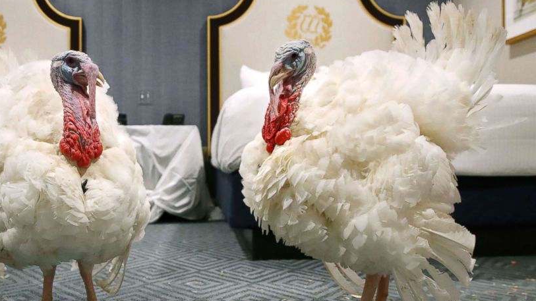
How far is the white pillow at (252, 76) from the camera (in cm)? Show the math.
Edges: (239, 76), (268, 76)
Actual size ≈ 25.7 cm
Size in the image = 268 - 239 = 29 px
Focal length ≈ 460 px
Distance from the camera = focal length × actual size / size in the image = 460 × 25.7 / 29 = 407.7 cm
